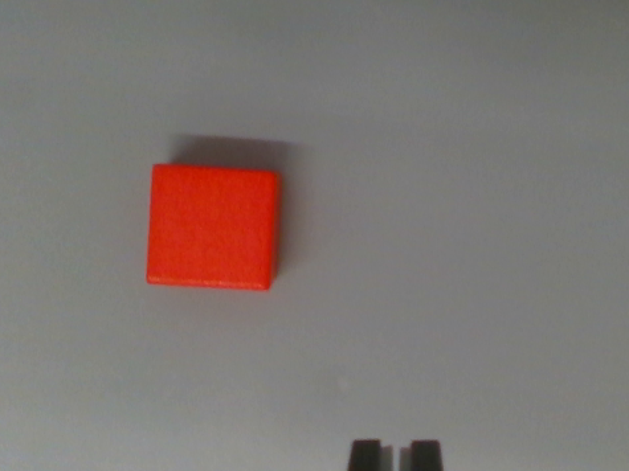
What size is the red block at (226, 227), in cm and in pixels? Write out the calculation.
True size: about 4.4 cm
Edge pixels: (150, 223), (276, 231)
Size in pixels = sqrt((276 - 150)^2 + (231 - 223)^2) = 126 px
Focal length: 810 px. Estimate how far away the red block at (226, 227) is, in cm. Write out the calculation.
Distance = focal length * true size / size in pixels = 810 * 4.4 / 126 = 28.3 cm
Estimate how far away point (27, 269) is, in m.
0.313
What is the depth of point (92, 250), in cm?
31.3
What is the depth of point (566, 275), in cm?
31.9
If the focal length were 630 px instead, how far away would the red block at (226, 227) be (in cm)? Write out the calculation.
Distance = focal length * true size / size in pixels = 630 * 4.4 / 126 = 22.0 cm
